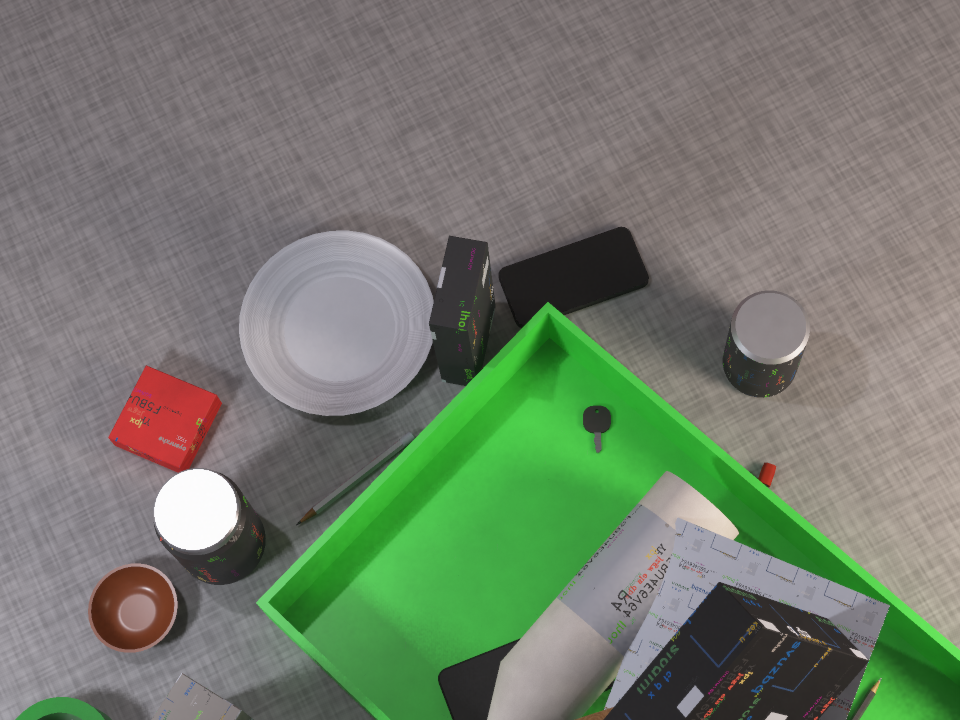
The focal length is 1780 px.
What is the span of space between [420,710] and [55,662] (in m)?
0.356

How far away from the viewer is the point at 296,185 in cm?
186.6

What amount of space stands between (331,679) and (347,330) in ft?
1.154

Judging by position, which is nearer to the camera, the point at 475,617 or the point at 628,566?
the point at 628,566

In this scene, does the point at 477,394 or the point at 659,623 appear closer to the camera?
the point at 659,623

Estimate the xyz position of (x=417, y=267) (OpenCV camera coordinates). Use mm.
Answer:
(-63, -94, 1802)

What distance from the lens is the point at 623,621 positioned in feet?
5.228

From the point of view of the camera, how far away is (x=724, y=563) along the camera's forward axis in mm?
1573

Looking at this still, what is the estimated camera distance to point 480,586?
171.4cm

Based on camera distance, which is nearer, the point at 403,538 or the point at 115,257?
the point at 403,538

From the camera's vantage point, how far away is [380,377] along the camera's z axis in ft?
5.846

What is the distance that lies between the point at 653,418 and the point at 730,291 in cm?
16.6

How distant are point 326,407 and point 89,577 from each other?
284mm

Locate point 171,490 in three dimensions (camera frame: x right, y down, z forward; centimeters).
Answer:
(-28.1, 11.9, 162.6)

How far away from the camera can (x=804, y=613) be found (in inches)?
58.01

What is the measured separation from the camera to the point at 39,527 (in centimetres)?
176.0

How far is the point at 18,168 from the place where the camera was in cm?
189.0
